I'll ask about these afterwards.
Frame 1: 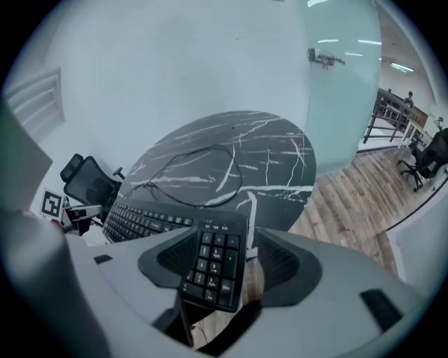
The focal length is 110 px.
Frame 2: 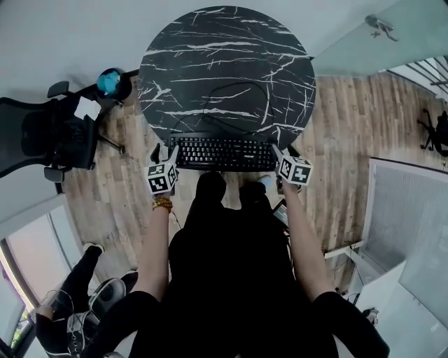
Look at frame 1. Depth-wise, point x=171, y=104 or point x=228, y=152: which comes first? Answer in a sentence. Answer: The closer one is point x=228, y=152.
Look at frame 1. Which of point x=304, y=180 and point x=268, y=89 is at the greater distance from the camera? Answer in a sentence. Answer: Point x=268, y=89, it's more distant.
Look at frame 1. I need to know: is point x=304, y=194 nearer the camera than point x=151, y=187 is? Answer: yep
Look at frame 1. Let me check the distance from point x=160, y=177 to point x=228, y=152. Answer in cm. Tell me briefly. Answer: Close to 23.9 centimetres.
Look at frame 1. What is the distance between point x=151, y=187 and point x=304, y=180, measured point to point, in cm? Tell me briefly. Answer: Close to 41.7 centimetres.
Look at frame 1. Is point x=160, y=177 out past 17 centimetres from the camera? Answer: yep
